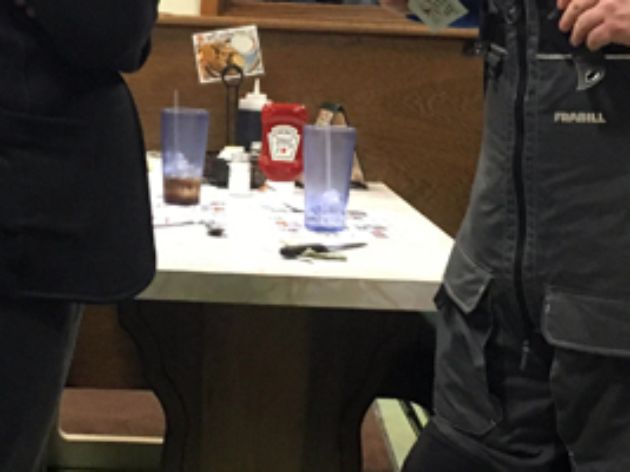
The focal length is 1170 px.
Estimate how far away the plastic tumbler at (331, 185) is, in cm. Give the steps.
Edges: (330, 125), (324, 232)
Real size: about 16.2 cm
Size in pixels = sqrt((330 - 324)^2 + (232 - 125)^2) = 107 px
Depth = focal length * real size / size in pixels = 1170 * 16.2 / 107 = 177.1 cm
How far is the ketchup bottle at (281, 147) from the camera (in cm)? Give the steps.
Edges: (285, 102), (279, 182)
Real size: about 15.0 cm
Size in pixels = sqrt((285 - 279)^2 + (182 - 102)^2) = 80 px
Depth = focal length * real size / size in pixels = 1170 * 15.0 / 80 = 219.4 cm
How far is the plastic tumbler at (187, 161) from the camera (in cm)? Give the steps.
Edges: (185, 107), (178, 205)
Real size: about 16.7 cm
Size in pixels = sqrt((185 - 178)^2 + (205 - 107)^2) = 98 px
Depth = focal length * real size / size in pixels = 1170 * 16.7 / 98 = 199.4 cm
